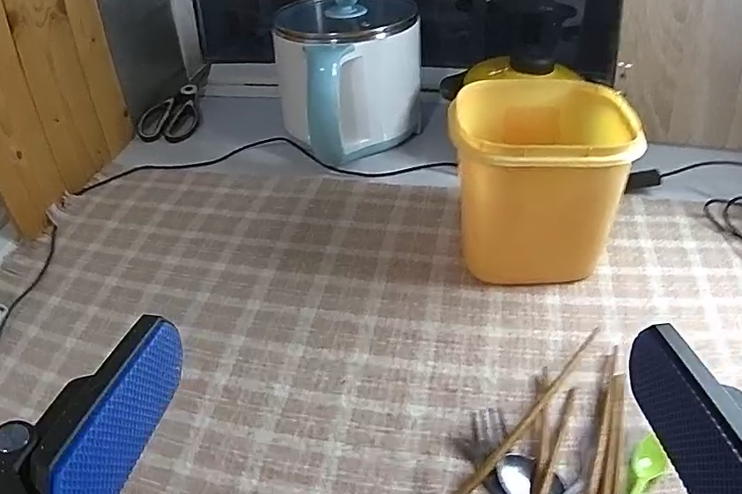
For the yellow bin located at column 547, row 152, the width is 4.9 inches.
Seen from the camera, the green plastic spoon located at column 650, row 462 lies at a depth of 11.5 inches.
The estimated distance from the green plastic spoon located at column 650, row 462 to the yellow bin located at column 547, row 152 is 8.9 inches.
